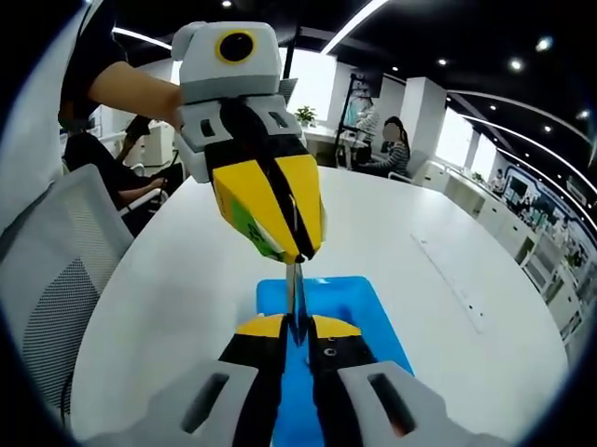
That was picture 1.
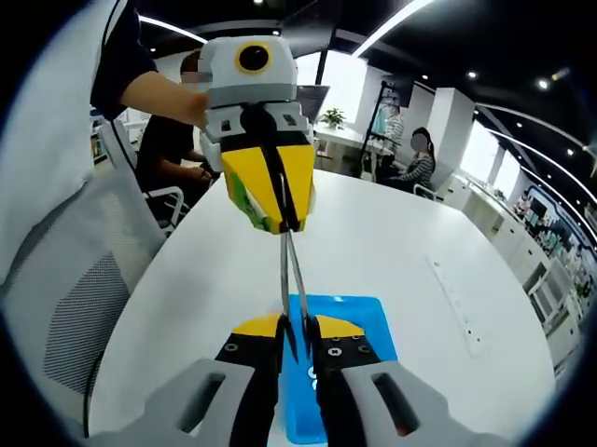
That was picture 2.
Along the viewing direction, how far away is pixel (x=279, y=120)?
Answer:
4.9 in
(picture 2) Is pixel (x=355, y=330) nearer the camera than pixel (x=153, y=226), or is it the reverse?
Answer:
pixel (x=355, y=330)
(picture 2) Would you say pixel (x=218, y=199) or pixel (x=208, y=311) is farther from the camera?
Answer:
pixel (x=218, y=199)
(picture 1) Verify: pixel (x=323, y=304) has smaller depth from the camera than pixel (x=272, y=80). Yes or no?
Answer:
no
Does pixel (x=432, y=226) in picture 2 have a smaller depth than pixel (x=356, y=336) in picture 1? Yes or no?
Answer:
no
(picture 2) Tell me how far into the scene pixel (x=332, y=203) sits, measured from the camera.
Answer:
21.6 in
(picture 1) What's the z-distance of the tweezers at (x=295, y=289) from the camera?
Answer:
3.9 in
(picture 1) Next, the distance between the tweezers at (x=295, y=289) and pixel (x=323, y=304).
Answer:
5.2 in
